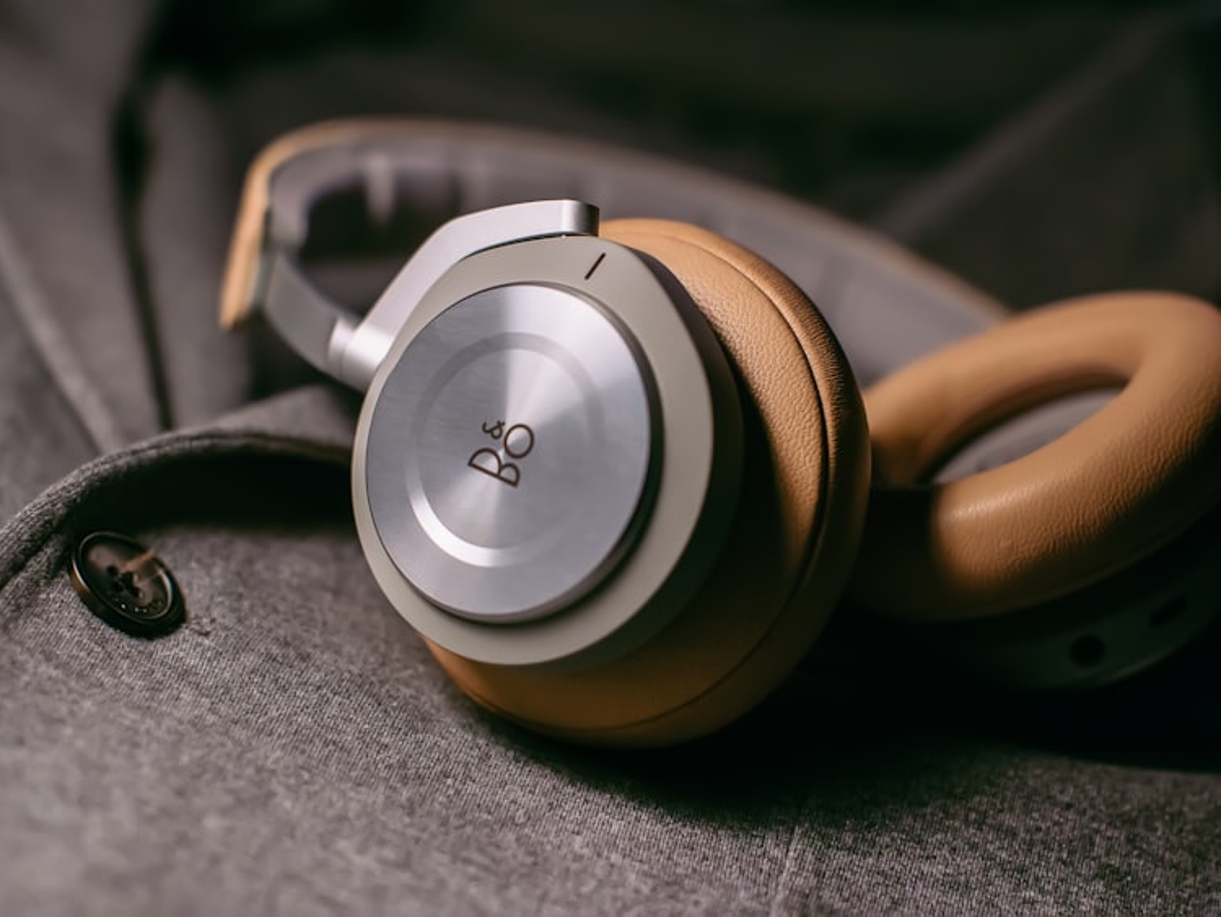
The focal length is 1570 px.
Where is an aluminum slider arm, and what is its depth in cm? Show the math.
Pixel: (424, 269)
Endpoints: (277, 331), (590, 204)
Apparent size = √((590 - 277)² + (331 - 204)²) = 338 px
True size ≈ 6.4 cm
Depth = focal length × true size / apparent size = 1570 × 6.4 / 338 = 29.7 cm
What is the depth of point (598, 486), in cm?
25.2
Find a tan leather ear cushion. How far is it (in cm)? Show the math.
Pixel: (764, 533)
Endpoints: (652, 743), (803, 293)
Apparent size = √((803 - 652)² + (743 - 293)²) = 475 px
True size ≈ 7.8 cm
Depth = focal length × true size / apparent size = 1570 × 7.8 / 475 = 25.8 cm
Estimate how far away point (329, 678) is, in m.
0.281
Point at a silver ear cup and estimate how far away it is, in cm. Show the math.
Pixel: (549, 455)
Endpoints: (494, 663), (604, 240)
Apparent size = √((604 - 494)² + (663 - 240)²) = 437 px
True size ≈ 7.2 cm
Depth = focal length × true size / apparent size = 1570 × 7.2 / 437 = 25.9 cm
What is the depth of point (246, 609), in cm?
28.8
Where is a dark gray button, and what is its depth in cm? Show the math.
Pixel: (126, 585)
Endpoints: (77, 544), (178, 626)
Apparent size = √((178 - 77)² + (626 - 544)²) = 130 px
True size ≈ 2.3 cm
Depth = focal length × true size / apparent size = 1570 × 2.3 / 130 = 27.8 cm
